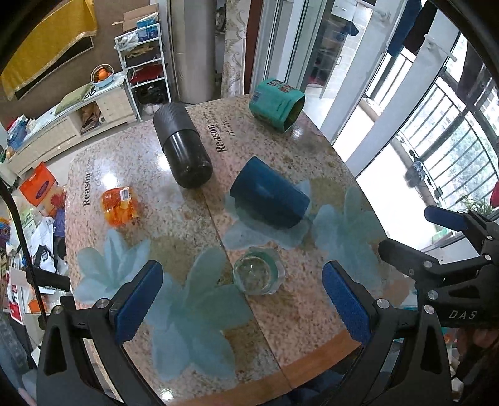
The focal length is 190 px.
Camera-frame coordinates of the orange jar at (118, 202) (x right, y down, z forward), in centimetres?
-19.8, -0.9, 25.1
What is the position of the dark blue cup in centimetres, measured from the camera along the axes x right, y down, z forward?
1.9, -2.6, 27.8
